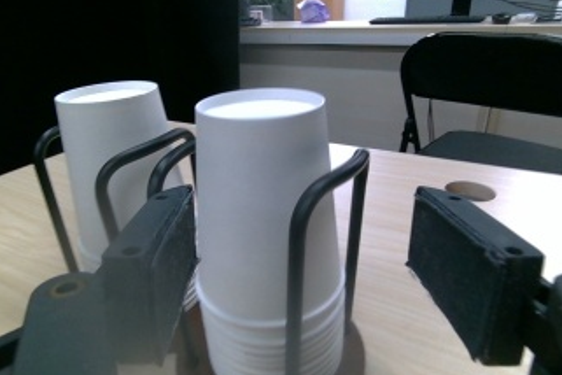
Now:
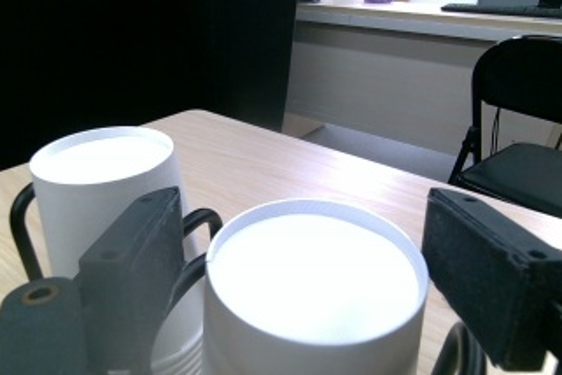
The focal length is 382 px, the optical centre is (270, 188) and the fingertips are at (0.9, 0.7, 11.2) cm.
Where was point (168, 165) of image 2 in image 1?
[155, 95]
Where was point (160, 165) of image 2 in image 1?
[149, 93]
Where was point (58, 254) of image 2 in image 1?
[78, 176]
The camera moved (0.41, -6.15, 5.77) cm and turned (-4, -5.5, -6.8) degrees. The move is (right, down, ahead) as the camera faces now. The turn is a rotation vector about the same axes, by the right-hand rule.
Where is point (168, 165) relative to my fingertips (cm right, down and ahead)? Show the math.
Same point in image 1: (155, 95)
Lens distortion: small
With the camera's turn undone = (155, 95) rotated by (4, 5.5, 6.8) degrees = (205, 58)
Parallax in y = 58 - 165 = -107 px
Pixels from centre = 58 - 188 = -130 px
Depth = (focal length × move down - pixels from centre × move ahead) / parallax = (382 × (-6.15) - (-130) × 5.77) / (-107) = (-2349.3 - (-750.1)) / (-107) = -1599.2 / (-107) = 14.9 cm
Right of the camera = (x - centre x) × depth / focal length = (168 - 270) × 14.9 / 382 = -4.0 cm
Down from the camera = (y - centre y) × depth / focal length = (165 - 188) × 14.9 / 382 = -0.9 cm
From the fingertips = (right, down, depth) - fingertips = (-4.0, -0.9, 14.9) - (0.9, 0.7, 11.2) = (-4.9, -1.6, 3.7) cm
Would closing now pinch that exact spot? no
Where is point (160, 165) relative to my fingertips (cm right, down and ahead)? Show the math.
Same point in image 1: (149, 93)
Lens distortion: small
With the camera's turn undone = (149, 93) rotated by (4, 5.5, 6.8) degrees = (200, 55)
Parallax in y = 55 - 165 = -110 px
Pixels from centre = 55 - 188 = -133 px
Depth = (focal length × move down - pixels from centre × move ahead) / parallax = (382 × (-6.15) - (-133) × 5.77) / (-110) = (-2349.3 - (-767.41)) / (-110) = -1581.89 / (-110) = 14.4 cm
Right of the camera = (x - centre x) × depth / focal length = (160 - 270) × 14.4 / 382 = -4.1 cm
Down from the camera = (y - centre y) × depth / focal length = (165 - 188) × 14.4 / 382 = -0.9 cm
From the fingertips = (right, down, depth) - fingertips = (-4.1, -0.9, 14.4) - (0.9, 0.7, 11.2) = (-5.0, -1.6, 3.2) cm
Would closing now pinch that exact spot? no
